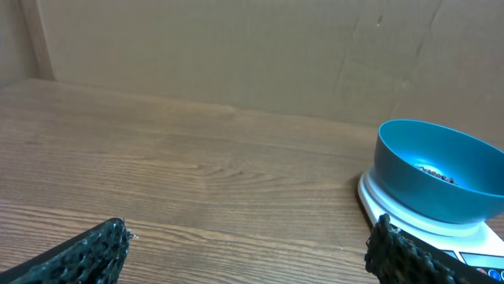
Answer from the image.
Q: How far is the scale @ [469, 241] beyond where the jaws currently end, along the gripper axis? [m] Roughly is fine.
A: 0.15
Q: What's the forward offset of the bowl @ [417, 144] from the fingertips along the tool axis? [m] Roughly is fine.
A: 0.28
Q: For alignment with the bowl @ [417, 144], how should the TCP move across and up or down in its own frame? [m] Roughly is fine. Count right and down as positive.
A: (0.26, 0.10)
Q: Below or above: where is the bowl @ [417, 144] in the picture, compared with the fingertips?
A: above
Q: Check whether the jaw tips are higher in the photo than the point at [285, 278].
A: yes
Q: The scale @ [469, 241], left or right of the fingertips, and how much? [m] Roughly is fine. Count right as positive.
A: 0.26
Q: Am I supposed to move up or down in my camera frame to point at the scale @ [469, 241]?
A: down
